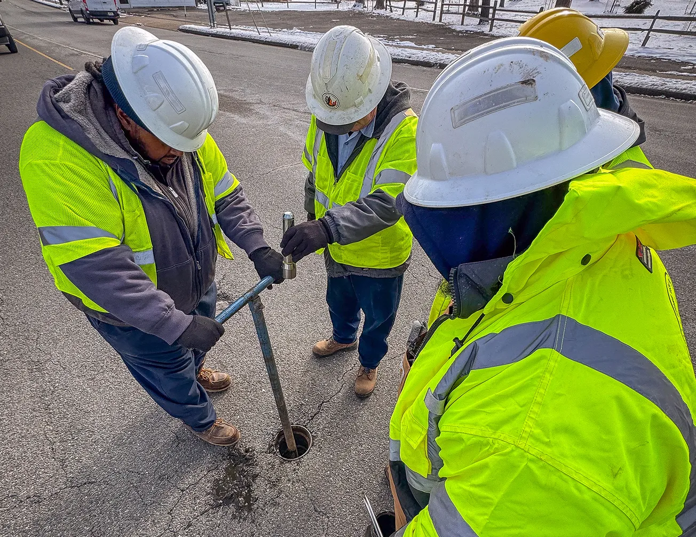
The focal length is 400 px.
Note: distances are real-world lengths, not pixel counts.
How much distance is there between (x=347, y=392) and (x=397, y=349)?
0.56 m

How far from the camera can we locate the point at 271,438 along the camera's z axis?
2.48m

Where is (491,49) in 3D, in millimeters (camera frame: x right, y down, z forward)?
(375, -575, 1046)

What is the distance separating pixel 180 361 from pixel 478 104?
189 cm

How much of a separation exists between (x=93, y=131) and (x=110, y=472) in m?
1.86

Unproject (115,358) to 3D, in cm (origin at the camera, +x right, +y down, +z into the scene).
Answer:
(-170, 66, 292)

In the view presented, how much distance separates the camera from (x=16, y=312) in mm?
3297

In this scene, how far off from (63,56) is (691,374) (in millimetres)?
16513

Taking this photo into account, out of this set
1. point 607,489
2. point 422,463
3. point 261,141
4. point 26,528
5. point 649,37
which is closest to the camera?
point 607,489

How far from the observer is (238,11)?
28.3 m

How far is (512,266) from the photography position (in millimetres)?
900

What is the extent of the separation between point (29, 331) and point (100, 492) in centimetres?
166

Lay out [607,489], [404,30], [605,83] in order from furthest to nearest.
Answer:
[404,30] > [605,83] > [607,489]

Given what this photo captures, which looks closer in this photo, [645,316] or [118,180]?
[645,316]

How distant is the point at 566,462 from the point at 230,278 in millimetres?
3379

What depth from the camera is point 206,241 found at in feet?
7.02

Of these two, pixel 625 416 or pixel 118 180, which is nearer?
pixel 625 416

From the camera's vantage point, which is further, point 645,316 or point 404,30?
point 404,30

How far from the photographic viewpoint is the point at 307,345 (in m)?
3.12

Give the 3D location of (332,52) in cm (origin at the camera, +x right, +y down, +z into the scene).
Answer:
(-8, -111, 204)

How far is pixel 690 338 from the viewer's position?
120 inches

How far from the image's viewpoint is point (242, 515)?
2.11 metres

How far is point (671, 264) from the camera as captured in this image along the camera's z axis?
3865 millimetres
